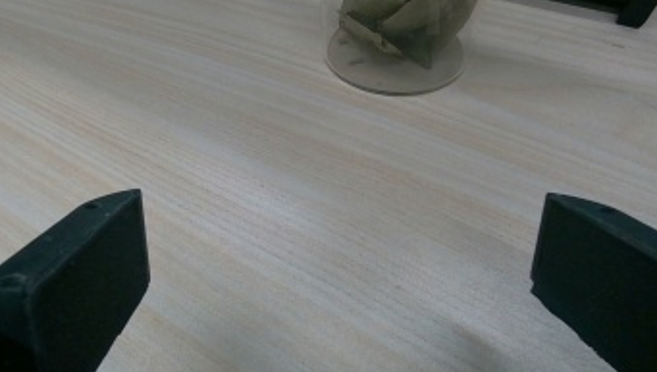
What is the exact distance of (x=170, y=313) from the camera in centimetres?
11.8

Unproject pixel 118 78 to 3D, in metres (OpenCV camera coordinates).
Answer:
(-0.096, -0.049, 0.184)

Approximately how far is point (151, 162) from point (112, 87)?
0.054m

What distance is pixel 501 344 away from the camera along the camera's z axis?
0.114 m

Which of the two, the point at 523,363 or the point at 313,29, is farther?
the point at 313,29

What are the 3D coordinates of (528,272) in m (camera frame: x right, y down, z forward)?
(0.058, 0.025, 0.126)

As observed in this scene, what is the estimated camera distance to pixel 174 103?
17.3 cm

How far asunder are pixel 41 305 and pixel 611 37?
0.233 meters

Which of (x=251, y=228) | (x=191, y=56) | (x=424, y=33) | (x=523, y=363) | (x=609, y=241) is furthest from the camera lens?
(x=191, y=56)

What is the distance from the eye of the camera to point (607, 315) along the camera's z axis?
73mm

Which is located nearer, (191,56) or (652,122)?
(652,122)

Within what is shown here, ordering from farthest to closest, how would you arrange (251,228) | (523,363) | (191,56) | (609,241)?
(191,56), (251,228), (523,363), (609,241)

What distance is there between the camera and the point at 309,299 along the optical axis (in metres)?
0.121

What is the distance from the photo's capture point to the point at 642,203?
14.1cm

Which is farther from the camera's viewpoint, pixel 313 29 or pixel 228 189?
pixel 313 29

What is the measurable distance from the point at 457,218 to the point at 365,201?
30 millimetres

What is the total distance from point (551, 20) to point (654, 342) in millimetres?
182

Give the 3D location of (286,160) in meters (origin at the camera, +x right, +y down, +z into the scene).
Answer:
(-0.016, -0.009, 0.153)

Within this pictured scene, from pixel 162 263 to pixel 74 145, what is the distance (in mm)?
71

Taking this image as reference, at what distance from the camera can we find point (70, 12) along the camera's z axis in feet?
0.722

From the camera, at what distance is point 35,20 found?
217mm

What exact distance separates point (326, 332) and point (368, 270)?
0.073ft

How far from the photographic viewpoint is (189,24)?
21.0 centimetres
